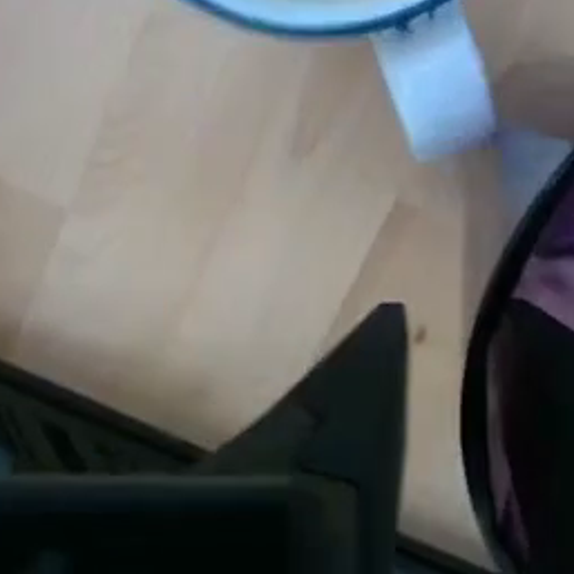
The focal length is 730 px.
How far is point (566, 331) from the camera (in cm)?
8.9
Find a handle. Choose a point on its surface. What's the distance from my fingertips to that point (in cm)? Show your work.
Where the fingertips would meet: at (433, 333), depth ≈ 11.0 cm
Handle: at (432, 63), depth ≈ 12.9 cm
Forward = object depth - fingertip depth = 12.9 - 11.0 = 1.9 cm
Right of the fingertips ≈ 0.2 cm
Down from the fingertips ≈ -4.5 cm
Distance = √(forward² + right² + down²) = √(1.9² + 0.2² + (-4.5)²) = 4.9 cm
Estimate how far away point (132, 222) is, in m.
0.234
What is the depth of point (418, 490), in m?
0.255
